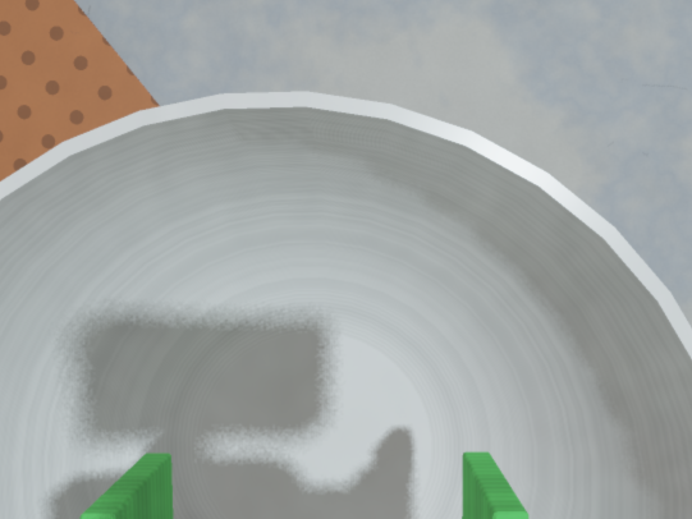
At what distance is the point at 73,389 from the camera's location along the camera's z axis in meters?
0.16

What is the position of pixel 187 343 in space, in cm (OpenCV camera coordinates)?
(-5.2, 2.7, 17.2)

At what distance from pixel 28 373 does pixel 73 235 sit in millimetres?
45

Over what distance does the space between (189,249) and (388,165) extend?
0.07 m

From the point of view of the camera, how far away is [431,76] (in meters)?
0.18

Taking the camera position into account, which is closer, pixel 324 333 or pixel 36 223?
pixel 36 223

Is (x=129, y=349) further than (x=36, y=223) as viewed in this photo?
Yes

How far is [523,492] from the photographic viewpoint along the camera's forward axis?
0.514 ft

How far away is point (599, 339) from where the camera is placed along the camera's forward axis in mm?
126

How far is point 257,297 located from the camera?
171mm

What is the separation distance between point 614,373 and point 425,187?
0.07m

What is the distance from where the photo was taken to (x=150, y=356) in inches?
6.61

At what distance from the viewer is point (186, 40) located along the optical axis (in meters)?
0.18

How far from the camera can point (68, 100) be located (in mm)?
183

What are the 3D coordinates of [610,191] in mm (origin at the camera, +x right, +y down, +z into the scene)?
(88, -23, 174)

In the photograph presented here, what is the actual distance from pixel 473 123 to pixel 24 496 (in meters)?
0.18
